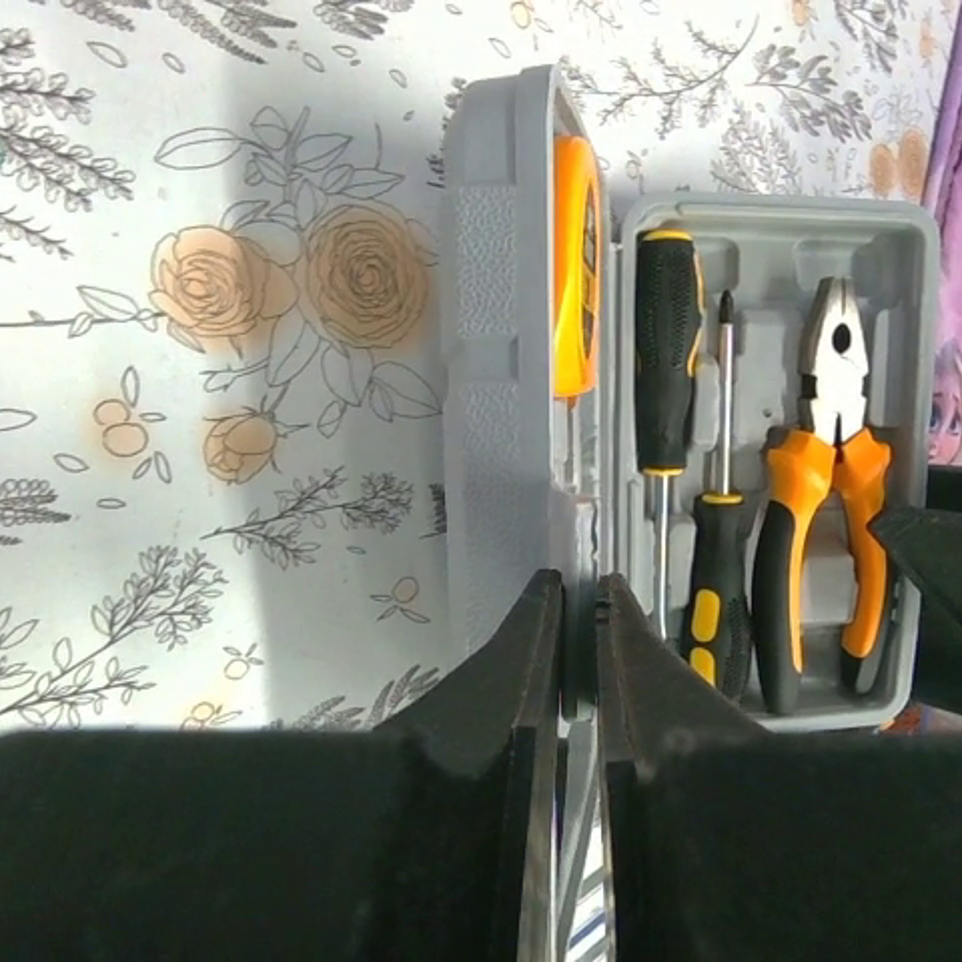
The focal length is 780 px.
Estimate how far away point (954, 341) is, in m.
0.454
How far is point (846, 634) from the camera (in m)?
0.304
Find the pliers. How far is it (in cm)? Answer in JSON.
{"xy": [824, 455], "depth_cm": 27.4}
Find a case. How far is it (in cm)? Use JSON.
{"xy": [544, 490], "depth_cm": 14.8}
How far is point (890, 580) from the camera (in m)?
0.296
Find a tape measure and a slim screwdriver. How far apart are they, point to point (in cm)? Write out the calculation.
Tape measure: pixel (576, 241), depth ≈ 15.4 cm
Slim screwdriver: pixel (668, 275), depth ≈ 25.0 cm
Difference in the image plane ≈ 3.4 cm
Depth difference = 25.0 - 15.4 = 9.6 cm
Total distance = √(difference in the image plane² + depth difference²) = √(3.4² + 9.6²) = 10.2 cm
